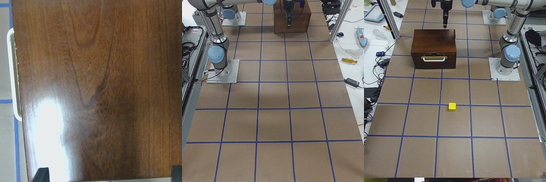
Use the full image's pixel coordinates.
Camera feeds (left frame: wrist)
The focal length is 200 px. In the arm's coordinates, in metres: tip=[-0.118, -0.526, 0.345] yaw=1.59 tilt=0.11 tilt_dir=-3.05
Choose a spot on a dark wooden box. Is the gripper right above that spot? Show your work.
Dark wooden box: at (105, 89)
Where the gripper would land: (103, 136)
Gap right in the picture ≈ 0.004 m
Gap up in the picture ≈ 0.070 m
Picture right, in the arm's axes = (cos(yaw), sin(yaw)) = (cos(1.59), sin(1.59)) = (-0.019, 1.000)
Picture up, in the arm's axes = (-sin(yaw), cos(yaw)) = (-1.000, -0.019)
Move = gap right × picture right + gap up × picture up = 0.004 × (-0.019, 1.000) + 0.070 × (-1.000, -0.019) = (-0.070, 0.003) m
Target = tip + move = (-0.118, -0.526) + (-0.070, 0.003) = (-0.188, -0.523) m
Length of the move = √((-0.070)² + 0.003²) = 0.070 m
Lined up (within 0.02 m)? 0.070 ≥ 0.02, so no
